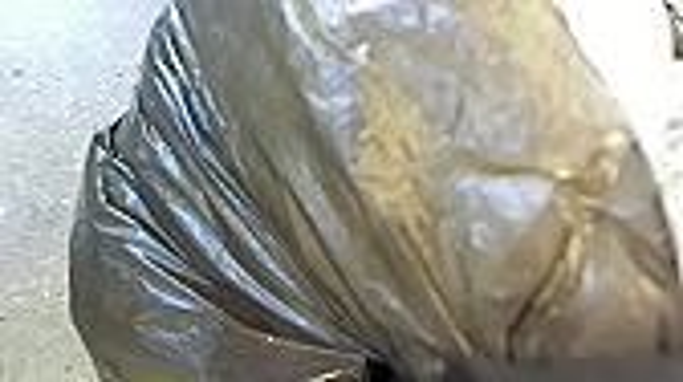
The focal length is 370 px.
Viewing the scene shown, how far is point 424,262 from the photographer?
0.123 metres

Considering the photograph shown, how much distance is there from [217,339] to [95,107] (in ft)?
1.214

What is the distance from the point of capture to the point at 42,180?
14.25 inches

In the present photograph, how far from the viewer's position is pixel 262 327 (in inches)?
5.57

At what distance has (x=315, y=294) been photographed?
0.131m

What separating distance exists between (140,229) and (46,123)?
0.314m

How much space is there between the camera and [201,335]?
14.7 centimetres

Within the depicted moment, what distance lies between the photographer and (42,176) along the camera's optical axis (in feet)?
1.190

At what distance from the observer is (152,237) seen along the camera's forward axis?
6.34 inches

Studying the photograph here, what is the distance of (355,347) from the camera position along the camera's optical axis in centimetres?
13.1

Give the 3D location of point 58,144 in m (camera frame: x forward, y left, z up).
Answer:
(0.377, 0.289, 0.048)

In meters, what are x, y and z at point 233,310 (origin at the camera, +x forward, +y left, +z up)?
(0.145, 0.042, -0.047)

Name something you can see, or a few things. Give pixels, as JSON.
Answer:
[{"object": "trash bag", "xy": [408, 184]}]
